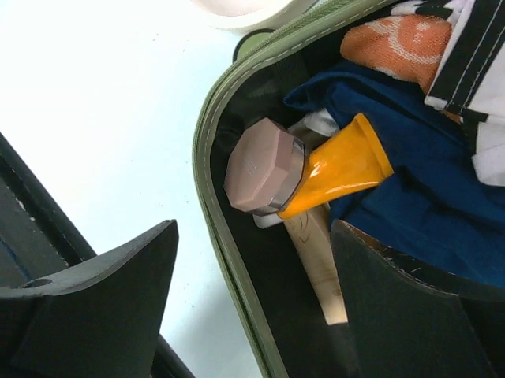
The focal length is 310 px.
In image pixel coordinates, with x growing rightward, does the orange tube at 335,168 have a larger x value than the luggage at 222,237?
yes
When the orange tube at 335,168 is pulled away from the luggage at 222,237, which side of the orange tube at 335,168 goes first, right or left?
right
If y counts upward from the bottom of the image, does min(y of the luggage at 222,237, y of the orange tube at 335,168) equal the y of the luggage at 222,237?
yes
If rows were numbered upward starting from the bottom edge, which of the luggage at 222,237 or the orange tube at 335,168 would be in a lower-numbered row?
the luggage
